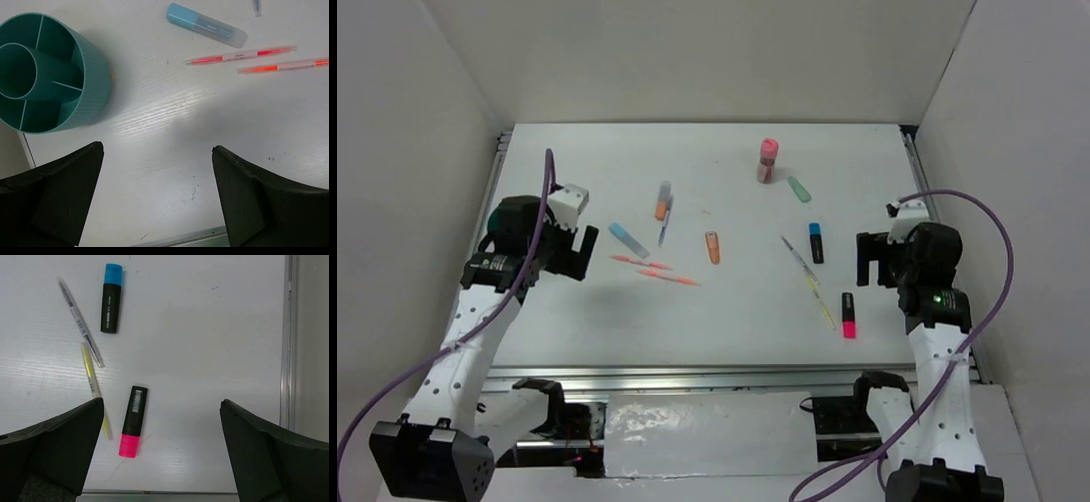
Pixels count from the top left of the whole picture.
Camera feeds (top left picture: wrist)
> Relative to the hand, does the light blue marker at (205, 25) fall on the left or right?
right
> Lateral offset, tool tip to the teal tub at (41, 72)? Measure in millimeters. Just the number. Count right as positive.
-132
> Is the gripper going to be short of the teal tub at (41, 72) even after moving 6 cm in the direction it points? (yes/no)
Yes.
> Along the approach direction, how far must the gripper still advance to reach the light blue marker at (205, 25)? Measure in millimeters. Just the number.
208
